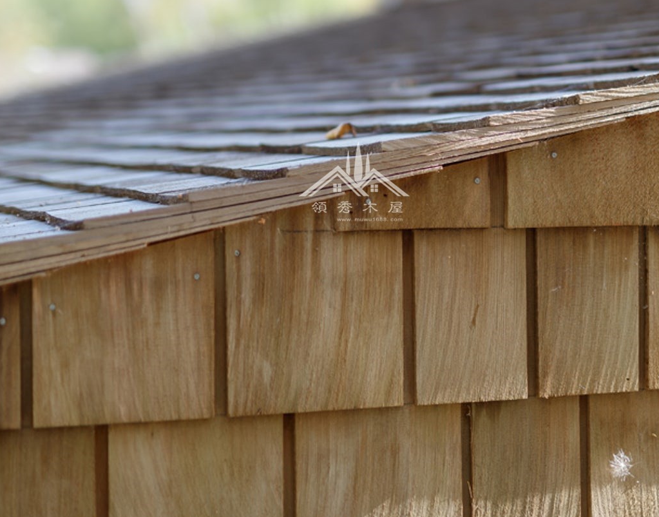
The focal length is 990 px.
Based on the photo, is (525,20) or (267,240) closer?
(267,240)

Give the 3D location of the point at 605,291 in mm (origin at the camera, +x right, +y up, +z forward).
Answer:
(548, -64, 1971)

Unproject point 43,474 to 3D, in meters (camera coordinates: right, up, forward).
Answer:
(-0.48, -0.36, 1.72)

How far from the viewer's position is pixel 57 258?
155 centimetres

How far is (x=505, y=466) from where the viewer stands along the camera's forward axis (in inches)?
77.7

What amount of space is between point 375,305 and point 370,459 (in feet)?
0.97

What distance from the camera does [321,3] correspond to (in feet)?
110

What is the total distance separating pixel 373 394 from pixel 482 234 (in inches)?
14.3

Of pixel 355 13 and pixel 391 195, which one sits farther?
pixel 355 13

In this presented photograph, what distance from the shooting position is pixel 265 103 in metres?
3.48

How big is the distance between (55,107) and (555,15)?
3.01m

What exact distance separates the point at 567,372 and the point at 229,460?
68cm

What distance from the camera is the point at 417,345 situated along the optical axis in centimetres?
187

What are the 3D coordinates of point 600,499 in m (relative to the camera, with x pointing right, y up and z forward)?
(0.55, -0.48, 2.02)

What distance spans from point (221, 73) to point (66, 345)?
13.3ft

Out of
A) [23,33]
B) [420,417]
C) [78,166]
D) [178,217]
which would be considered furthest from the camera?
[23,33]

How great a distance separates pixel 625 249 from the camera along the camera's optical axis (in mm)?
1978

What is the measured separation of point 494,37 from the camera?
12.7ft

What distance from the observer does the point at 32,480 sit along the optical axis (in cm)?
171

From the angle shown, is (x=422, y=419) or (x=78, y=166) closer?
(x=422, y=419)

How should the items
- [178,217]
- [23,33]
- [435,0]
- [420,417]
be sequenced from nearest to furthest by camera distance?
[178,217] < [420,417] < [435,0] < [23,33]

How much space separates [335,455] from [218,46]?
699 centimetres

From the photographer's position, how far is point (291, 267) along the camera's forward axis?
1782 millimetres
